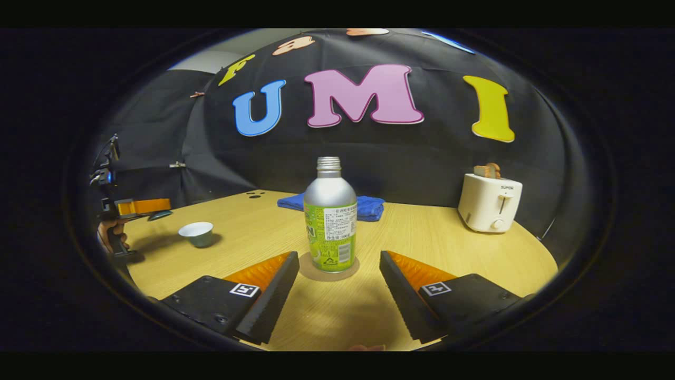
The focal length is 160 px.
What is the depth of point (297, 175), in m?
0.614
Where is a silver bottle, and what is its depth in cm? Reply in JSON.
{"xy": [329, 193], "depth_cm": 17.9}
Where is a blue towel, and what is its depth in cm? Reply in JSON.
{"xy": [369, 205], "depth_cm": 43.6}
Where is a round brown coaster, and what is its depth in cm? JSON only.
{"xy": [308, 271], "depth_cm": 20.8}
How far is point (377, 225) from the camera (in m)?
0.361
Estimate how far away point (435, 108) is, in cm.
32.2
